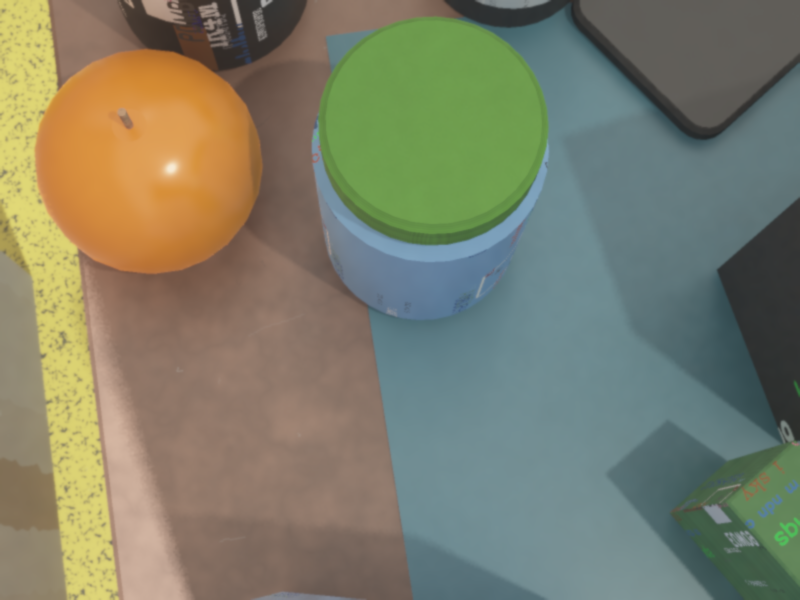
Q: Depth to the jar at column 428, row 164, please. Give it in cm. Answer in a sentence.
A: The jar at column 428, row 164 sits 29.7cm from the camera.
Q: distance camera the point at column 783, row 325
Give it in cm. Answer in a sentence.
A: From where the picture was taken, the point at column 783, row 325 is about 35.5cm away.
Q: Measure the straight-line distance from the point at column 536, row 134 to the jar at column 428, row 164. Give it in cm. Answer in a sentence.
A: The actual distance between the point at column 536, row 134 and the jar at column 428, row 164 is close to 2.9cm.
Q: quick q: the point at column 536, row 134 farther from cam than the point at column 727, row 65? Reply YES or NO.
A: NO
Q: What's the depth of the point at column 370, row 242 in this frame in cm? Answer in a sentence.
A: The depth of the point at column 370, row 242 is 31.2cm.
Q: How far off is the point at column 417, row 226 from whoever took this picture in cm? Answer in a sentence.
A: The point at column 417, row 226 has a depth from the camera of 29.4cm.
